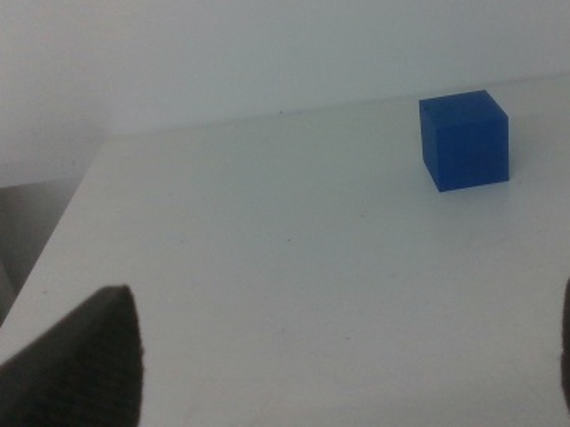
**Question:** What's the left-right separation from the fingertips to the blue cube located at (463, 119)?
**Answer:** Right by 8.4 cm

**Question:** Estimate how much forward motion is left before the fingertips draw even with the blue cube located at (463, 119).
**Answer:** 34.7 cm

